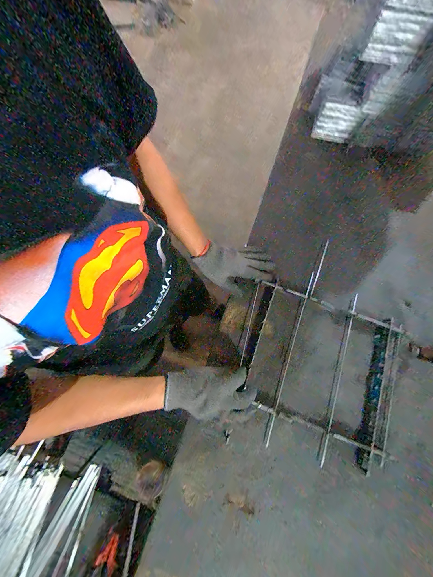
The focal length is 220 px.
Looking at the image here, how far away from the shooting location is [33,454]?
0.554m

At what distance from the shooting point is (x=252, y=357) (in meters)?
0.475

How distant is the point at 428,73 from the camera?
1.473 feet

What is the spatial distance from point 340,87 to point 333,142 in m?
0.130

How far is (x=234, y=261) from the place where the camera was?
510 mm

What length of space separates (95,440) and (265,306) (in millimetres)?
647

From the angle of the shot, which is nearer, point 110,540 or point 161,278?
point 161,278

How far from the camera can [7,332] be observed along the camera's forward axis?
0.540ft

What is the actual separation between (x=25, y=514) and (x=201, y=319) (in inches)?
24.88

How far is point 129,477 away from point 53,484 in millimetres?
181

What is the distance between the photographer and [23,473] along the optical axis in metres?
0.539

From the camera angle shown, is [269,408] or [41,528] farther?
[41,528]

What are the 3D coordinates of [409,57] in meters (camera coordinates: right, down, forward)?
(0.401, -0.481, 0.449)

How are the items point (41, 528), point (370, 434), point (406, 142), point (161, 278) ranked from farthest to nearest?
point (406, 142)
point (41, 528)
point (370, 434)
point (161, 278)

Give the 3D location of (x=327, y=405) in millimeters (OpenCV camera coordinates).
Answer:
(239, 251, 463)

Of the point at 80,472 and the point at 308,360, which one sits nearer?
the point at 308,360

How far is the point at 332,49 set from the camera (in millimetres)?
546

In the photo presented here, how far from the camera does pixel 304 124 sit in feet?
2.217

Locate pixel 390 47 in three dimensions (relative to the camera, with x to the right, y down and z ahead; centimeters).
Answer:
(36.6, -50.6, 45.3)

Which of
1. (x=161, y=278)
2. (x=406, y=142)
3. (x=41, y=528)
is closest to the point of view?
(x=161, y=278)

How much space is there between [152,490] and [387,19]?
1.208 meters

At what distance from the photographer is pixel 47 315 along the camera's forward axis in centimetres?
18.7

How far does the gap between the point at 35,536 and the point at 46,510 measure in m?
0.046
